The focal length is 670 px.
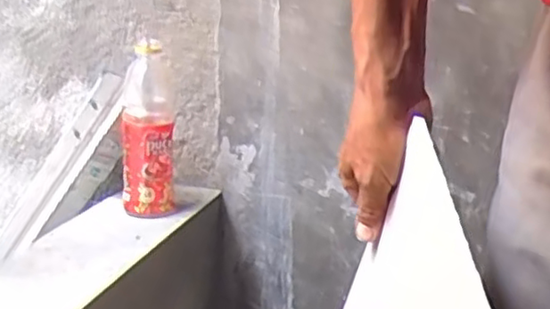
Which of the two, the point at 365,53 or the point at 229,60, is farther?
the point at 229,60

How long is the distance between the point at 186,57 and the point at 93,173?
0.171 metres

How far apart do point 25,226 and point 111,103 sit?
207 millimetres

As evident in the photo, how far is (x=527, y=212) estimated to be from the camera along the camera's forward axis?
0.491 meters

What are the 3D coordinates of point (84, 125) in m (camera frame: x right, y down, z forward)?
(-0.230, -0.036, 0.809)

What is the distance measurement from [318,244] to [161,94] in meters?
0.274

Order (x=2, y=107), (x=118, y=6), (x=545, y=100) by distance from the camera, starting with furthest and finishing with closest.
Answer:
(x=2, y=107), (x=118, y=6), (x=545, y=100)

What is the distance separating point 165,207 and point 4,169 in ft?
0.993

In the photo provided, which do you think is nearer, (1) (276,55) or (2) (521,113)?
(2) (521,113)

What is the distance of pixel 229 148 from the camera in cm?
80.5

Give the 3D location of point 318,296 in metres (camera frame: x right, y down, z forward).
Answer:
(0.055, 0.179, 0.850)

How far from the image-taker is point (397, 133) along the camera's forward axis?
19.84 inches

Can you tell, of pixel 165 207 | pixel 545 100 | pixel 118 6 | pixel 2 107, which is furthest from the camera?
pixel 2 107

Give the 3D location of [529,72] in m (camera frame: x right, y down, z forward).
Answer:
(0.198, -0.064, 0.519)

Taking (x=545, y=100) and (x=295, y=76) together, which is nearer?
(x=545, y=100)

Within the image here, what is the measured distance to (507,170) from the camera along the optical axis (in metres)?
0.519

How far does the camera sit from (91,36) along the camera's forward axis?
80.8 centimetres

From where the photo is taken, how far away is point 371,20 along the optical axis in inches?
19.43

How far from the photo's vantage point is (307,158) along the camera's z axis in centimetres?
78.3

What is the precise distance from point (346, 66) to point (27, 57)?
0.400 meters

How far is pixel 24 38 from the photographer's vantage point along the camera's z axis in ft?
2.742

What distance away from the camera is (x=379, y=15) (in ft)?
1.614

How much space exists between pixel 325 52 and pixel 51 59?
34.1 cm
